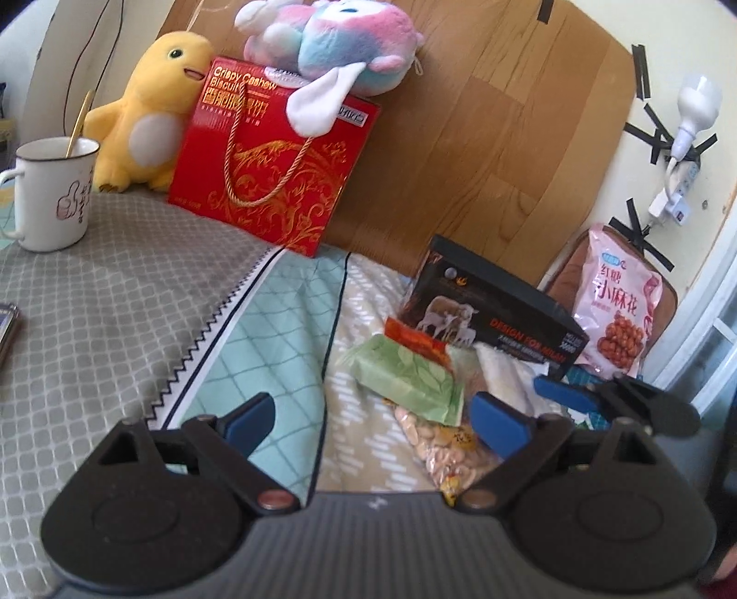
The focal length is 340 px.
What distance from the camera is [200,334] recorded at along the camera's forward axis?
0.202 m

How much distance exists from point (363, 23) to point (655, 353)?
854mm

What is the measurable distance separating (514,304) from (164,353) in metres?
0.306

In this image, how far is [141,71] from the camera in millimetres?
248

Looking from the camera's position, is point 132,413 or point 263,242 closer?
point 132,413

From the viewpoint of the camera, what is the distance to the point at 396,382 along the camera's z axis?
234 millimetres

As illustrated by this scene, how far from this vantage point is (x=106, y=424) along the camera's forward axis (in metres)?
0.124

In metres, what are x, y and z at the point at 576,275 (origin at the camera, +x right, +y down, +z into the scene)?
(0.339, -0.070, 0.513)

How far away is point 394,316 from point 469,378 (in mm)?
112

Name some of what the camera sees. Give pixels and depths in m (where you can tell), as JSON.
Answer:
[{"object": "black box", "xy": [498, 314], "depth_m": 0.333}, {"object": "white mug", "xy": [55, 194]}, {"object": "red gift box", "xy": [277, 171], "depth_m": 0.350}, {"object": "orange-red packet", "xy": [410, 339]}, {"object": "green leaf-print packet", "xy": [406, 373], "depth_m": 0.241}, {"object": "pink snack bag", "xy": [617, 304], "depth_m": 0.453}]

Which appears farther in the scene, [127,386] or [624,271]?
[624,271]

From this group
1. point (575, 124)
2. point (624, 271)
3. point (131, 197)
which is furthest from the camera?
point (624, 271)

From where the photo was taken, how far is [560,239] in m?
0.494

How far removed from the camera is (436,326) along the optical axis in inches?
13.64

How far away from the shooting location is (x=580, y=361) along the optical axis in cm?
46.5

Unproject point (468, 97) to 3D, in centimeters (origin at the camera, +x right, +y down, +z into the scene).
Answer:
(12.6, -30.2, 39.3)

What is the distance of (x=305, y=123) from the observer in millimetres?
281

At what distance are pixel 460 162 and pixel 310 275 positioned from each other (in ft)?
0.889
